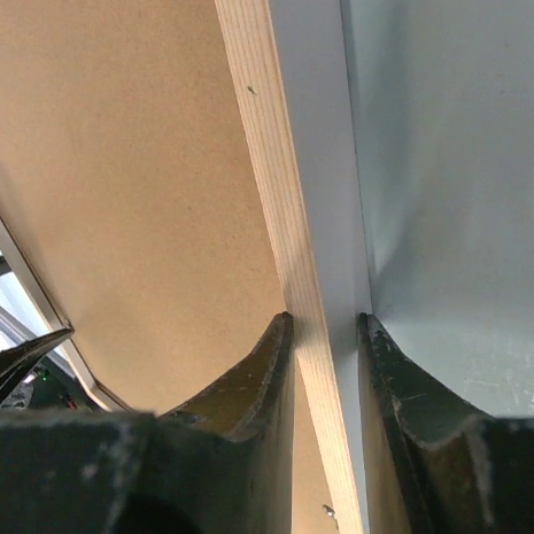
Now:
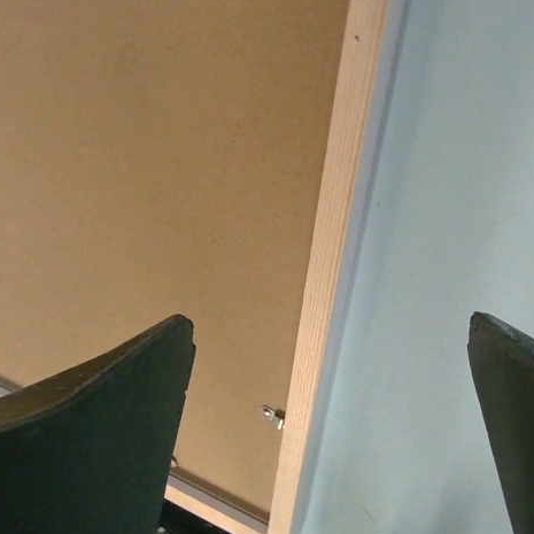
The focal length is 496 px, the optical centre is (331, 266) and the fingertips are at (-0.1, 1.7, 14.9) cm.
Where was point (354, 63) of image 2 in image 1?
[257, 115]
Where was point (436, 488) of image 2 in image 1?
out of view
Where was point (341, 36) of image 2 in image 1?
[233, 93]
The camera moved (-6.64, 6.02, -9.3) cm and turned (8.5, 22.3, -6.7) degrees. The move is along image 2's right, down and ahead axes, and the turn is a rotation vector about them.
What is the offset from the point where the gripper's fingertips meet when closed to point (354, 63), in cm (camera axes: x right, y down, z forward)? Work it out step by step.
In image 1: (257, 115)
Lens distortion: small
Corrected for the turn = (257, 115) rotated by (-8.5, -22.3, 6.7) degrees = (60, 158)
Disparity in x = 60 − 354 = -294 px
Pixels from centre = 60 − 331 = -271 px
Depth = (focal length × move right − pixels from centre × move ahead) / disparity = (496 × (-6.64) − (-271) × (-9.3)) / (-294) = (-3293.44 − 2520.3) / (-294) = -5813.74 / (-294) = 19.8 cm
Right of the camera = (x − centre x) × depth / focal length = (354 − 331) × 19.8 / 496 = 0.9 cm
Down from the camera = (y − centre y) × depth / focal length = (63 − 266) × 19.8 / 496 = -8.1 cm
Offset = (right, down, depth) − fingertips = (0.9, -8.1, 19.8) − (-0.1, 1.7, 14.9) = (1.0, -9.8, 4.9) cm
Between the fingers? no
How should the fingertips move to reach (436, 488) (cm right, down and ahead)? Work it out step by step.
In image 1: out of view, so can't triangulate
Estimated depth ≈ 27.4 cm
Right of the camera ≈ 5.9 cm
Down from the camera ≈ 12.4 cm
Offset = (right, down, depth) − fingertips = (5.9, 12.4, 27.4) − (-0.1, 1.7, 14.9) = (6.0, 10.7, 12.5) cm
Between the fingers? no
